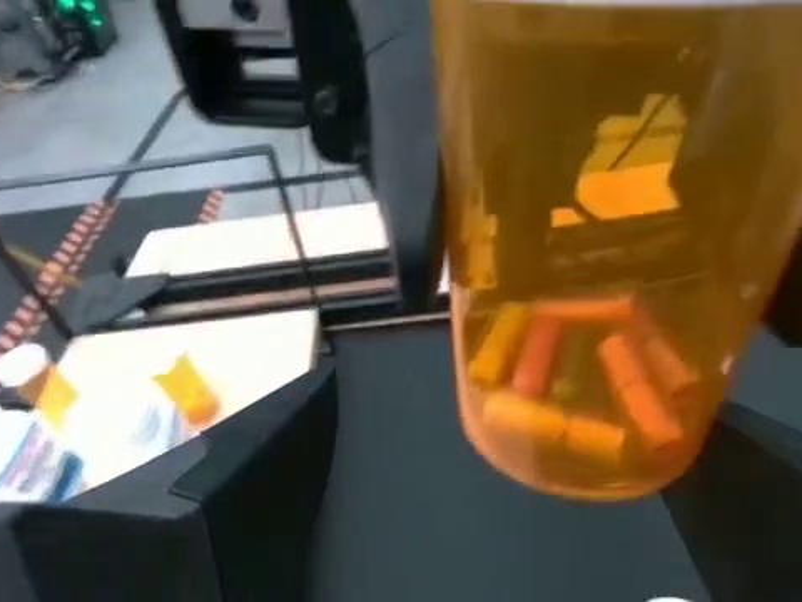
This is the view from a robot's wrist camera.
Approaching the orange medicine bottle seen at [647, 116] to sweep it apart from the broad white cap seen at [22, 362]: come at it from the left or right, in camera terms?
left

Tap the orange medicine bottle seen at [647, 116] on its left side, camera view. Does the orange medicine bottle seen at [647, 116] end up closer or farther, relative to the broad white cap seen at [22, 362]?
farther

